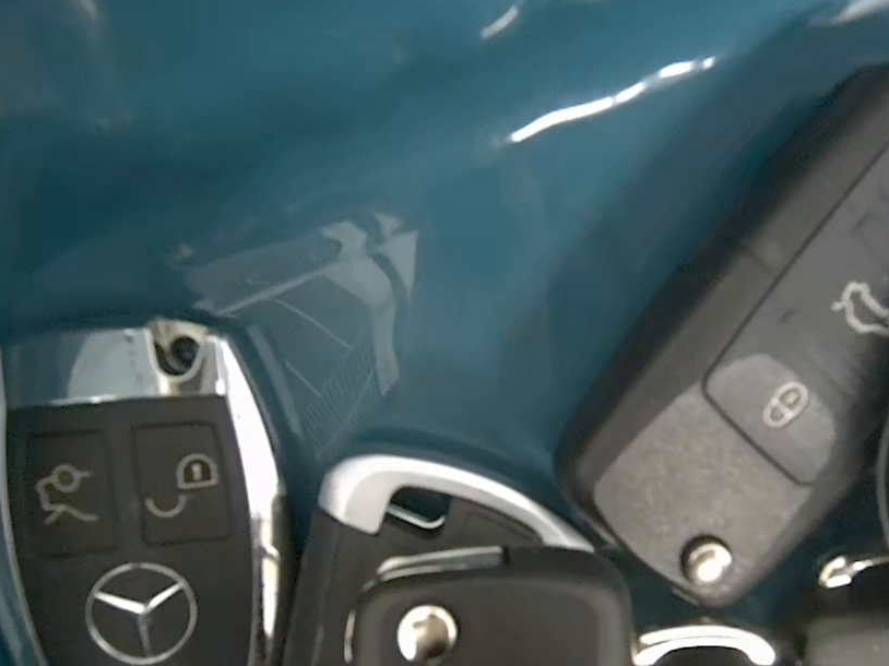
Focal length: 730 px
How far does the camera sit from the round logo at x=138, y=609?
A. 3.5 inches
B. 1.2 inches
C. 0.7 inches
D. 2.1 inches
A
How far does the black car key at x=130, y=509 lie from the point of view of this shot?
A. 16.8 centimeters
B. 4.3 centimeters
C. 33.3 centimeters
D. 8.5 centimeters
D
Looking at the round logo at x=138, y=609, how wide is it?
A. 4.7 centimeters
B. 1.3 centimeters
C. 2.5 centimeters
B
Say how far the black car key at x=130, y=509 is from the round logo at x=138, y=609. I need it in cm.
1.2 centimeters.
